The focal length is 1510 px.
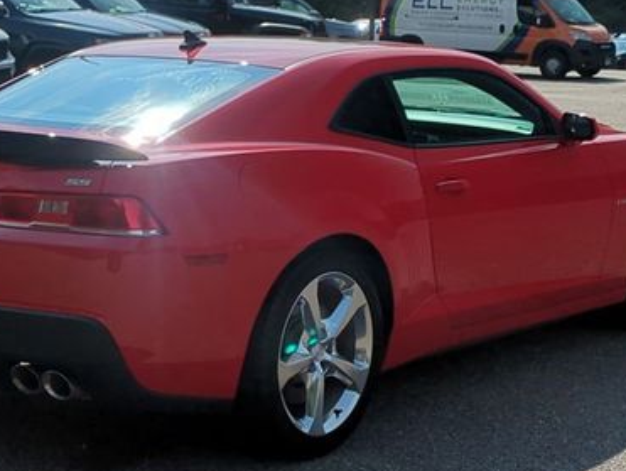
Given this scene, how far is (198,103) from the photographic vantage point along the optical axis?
5.47 meters

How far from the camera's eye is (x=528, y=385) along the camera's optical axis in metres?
6.51

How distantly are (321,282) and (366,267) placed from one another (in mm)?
254

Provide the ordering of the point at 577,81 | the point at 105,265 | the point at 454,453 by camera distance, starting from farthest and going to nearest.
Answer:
the point at 577,81 > the point at 454,453 > the point at 105,265

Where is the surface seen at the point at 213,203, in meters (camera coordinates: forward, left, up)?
(4.87, 0.32, 0.10)

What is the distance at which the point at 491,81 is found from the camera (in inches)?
259

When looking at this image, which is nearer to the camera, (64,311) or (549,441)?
(64,311)

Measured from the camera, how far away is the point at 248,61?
19.3 feet

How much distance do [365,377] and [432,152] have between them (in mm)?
998

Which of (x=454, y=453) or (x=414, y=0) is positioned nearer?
(x=454, y=453)

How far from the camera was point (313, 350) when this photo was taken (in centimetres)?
531

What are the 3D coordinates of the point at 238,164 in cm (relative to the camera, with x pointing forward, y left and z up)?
(504, 25, 24)

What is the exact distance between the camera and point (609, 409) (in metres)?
6.21

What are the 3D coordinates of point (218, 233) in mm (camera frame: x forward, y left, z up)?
(4843, 304, 5)

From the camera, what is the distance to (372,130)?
228 inches

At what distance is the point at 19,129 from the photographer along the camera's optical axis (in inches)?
212

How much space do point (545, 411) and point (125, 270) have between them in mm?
2204

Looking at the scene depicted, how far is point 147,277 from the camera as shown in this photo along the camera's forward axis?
4679 millimetres

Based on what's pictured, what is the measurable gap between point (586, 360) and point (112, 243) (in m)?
3.06

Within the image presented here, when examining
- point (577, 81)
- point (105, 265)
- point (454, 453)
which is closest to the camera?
point (105, 265)

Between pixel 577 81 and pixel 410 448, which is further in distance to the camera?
pixel 577 81

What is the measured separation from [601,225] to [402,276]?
158 centimetres

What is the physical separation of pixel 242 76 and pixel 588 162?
1898 mm
